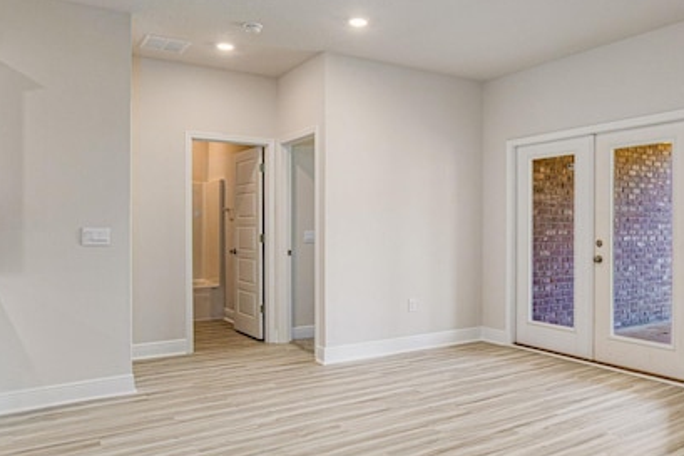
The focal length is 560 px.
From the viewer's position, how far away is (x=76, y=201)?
13.8ft

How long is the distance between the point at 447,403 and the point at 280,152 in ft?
11.0

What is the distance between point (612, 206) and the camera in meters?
4.63

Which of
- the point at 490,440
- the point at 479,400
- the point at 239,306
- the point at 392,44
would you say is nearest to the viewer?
the point at 490,440

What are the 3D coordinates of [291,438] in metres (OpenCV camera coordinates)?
(-0.28, 1.23, 3.30)

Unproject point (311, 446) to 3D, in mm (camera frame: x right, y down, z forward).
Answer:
(-160, 1234, 3155)

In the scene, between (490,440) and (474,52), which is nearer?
(490,440)

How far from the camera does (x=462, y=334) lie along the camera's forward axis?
588 cm

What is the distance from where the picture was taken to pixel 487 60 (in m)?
5.27

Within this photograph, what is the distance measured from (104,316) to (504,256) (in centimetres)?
374

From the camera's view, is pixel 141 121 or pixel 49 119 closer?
pixel 49 119

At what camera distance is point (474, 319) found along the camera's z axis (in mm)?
5980

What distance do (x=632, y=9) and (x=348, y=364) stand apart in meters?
3.67

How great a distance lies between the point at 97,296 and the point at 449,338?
10.9 ft

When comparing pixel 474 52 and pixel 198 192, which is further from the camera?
pixel 198 192

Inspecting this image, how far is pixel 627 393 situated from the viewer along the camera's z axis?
390 centimetres

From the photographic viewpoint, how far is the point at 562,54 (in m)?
4.95

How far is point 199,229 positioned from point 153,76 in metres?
2.95

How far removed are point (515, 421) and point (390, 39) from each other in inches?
126

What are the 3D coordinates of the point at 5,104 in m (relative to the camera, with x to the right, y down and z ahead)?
(-2.19, -0.81, 4.02)

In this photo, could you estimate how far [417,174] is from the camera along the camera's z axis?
18.5 feet

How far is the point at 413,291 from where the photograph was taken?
5.59 m

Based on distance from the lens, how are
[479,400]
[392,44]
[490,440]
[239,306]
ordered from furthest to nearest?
[239,306]
[392,44]
[479,400]
[490,440]
